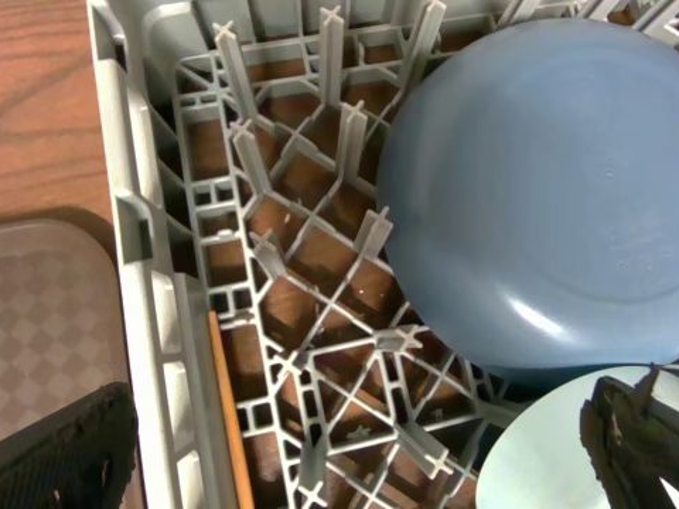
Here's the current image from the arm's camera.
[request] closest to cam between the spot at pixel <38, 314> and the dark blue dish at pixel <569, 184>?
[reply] The dark blue dish at pixel <569, 184>.
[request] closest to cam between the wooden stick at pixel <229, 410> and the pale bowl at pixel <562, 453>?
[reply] The pale bowl.
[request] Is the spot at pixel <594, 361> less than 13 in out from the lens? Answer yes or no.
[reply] Yes.
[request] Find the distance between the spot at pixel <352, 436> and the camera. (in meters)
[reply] 0.260 m.
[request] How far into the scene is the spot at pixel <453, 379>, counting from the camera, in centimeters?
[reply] 26.4 cm.
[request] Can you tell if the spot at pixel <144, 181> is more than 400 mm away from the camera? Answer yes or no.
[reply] No.
